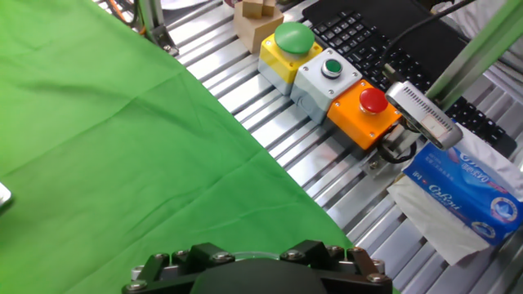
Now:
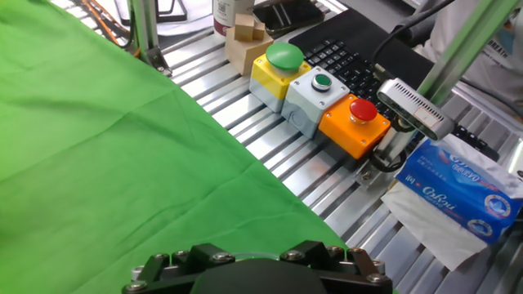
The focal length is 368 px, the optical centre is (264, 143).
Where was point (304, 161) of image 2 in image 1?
[312, 147]
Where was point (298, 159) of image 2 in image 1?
[306, 146]
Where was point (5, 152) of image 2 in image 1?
[17, 139]
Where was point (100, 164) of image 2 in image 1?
[109, 152]
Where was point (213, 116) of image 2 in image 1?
[220, 100]
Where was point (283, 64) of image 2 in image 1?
[292, 48]
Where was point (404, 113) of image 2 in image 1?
[411, 118]
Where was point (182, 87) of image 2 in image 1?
[189, 68]
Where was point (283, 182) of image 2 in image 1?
[288, 171]
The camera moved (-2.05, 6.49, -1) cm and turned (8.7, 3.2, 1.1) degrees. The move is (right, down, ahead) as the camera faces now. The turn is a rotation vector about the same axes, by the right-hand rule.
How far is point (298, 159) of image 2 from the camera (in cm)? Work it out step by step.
Same point in image 1: (306, 146)
Lens distortion: small
Corrected for the turn = (306, 146) rotated by (-8.7, -3.2, -1.1) degrees = (286, 202)
Disparity in y = 202 - 159 = 43 px
Pixels from centre = 202 - 143 = 59 px
Depth = (focal length * move down - pixels from centre * move ahead) / disparity = (368 * 6.49 - 59 * (-1)) / 43 = (2388.32 - (-59)) / 43 = 2447.32 / 43 = 56.9 cm
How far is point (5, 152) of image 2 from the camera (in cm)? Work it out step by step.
Same point in image 1: (17, 139)
Lens distortion: small
Corrected for the turn = (17, 139) rotated by (-8.7, -3.2, -1.1) degrees = (-17, 201)
Disparity in y = 201 - 152 = 49 px
Pixels from centre = 201 - 143 = 58 px
Depth = (focal length * move down - pixels from centre * move ahead) / disparity = (368 * 6.49 - 58 * (-1)) / 49 = (2388.32 - (-58)) / 49 = 2446.32 / 49 = 49.9 cm
